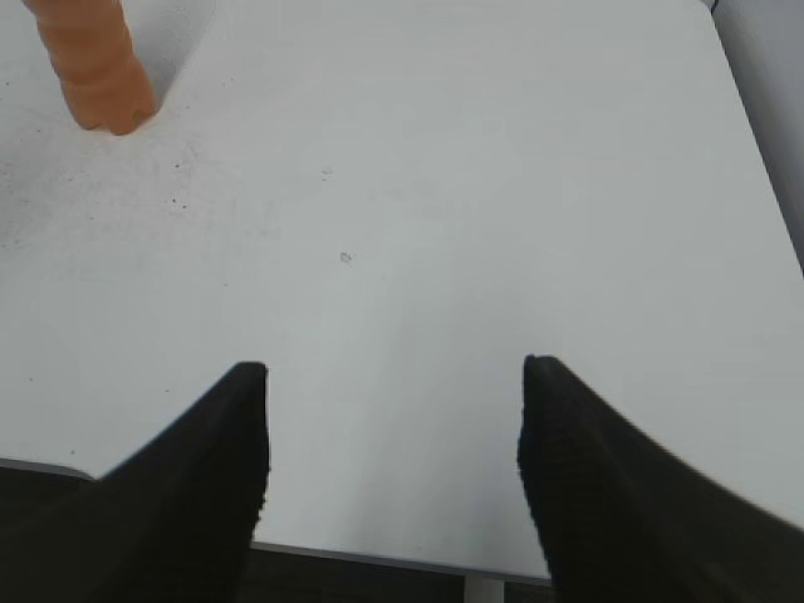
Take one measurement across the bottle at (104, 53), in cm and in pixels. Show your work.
True span ≈ 5.3 cm
Opposite edges: (58, 73), (131, 43)
Span in pixels = sqrt((131 - 58)^2 + (73 - 43)^2) = 79 px
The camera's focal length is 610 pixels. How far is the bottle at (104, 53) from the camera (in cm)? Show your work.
Distance from the camera = focal length * true span / span in pixels = 610 * 5.3 / 79 = 40.9 cm
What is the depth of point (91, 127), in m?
0.475
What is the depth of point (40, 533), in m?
0.068
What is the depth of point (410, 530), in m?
0.321
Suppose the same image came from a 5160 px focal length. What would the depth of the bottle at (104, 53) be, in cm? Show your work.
Distance from the camera = focal length * true span / span in pixels = 5160 * 5.3 / 79 = 346.2 cm
